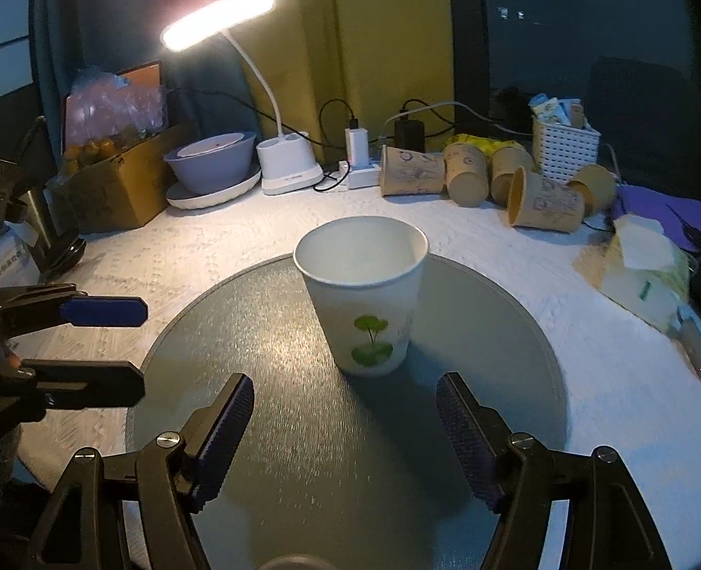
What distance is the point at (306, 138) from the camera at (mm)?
486 mm.
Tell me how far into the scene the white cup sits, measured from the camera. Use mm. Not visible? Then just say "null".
150 mm.
